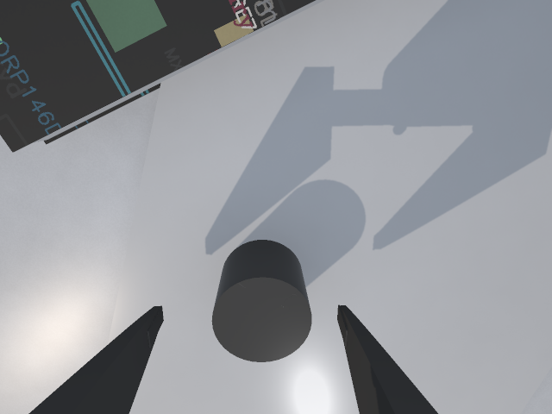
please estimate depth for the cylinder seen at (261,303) 15.0 centimeters.
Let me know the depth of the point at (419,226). 18.5 centimeters.
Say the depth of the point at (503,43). 15.8 centimeters.
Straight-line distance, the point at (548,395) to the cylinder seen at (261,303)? 21.5 centimeters.
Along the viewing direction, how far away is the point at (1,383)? 20.9 centimeters.
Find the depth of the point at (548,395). 22.8 centimeters.
